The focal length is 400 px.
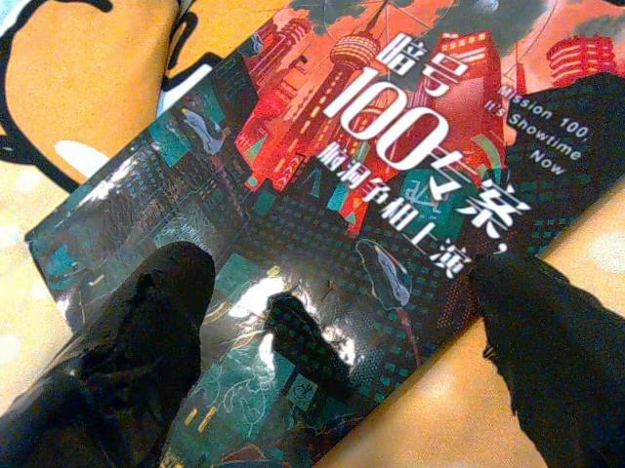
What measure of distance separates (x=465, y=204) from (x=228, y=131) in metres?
0.099

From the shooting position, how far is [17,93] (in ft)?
0.615

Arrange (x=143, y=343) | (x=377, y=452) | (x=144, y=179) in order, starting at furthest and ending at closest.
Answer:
(x=144, y=179), (x=377, y=452), (x=143, y=343)

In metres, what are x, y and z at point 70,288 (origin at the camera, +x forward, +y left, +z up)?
(0.155, 0.095, -0.023)

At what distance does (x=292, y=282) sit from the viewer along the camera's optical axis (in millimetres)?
132

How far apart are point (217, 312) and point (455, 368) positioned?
0.078 meters

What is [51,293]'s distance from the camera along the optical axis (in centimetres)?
15.6

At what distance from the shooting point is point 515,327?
83mm

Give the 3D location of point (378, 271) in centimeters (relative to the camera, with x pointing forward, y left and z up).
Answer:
(12.3, -2.0, -1.3)

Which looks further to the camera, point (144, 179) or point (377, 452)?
point (144, 179)

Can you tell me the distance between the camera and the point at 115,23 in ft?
0.643

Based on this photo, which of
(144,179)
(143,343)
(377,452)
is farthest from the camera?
(144,179)

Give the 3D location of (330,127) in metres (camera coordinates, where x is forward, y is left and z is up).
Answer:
(0.150, -0.007, 0.039)

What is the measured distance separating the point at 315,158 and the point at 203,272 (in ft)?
0.224

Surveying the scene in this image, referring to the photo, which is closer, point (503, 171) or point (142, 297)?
point (142, 297)

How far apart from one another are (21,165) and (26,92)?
0.121 ft

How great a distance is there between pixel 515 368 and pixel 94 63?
0.694 ft

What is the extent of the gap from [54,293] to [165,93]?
0.338 feet

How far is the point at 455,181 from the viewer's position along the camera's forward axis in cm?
12.5

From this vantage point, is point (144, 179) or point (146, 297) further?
point (144, 179)

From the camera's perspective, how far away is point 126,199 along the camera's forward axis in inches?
6.46

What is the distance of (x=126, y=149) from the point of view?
17.4cm

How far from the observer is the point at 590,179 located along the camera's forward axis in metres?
0.113
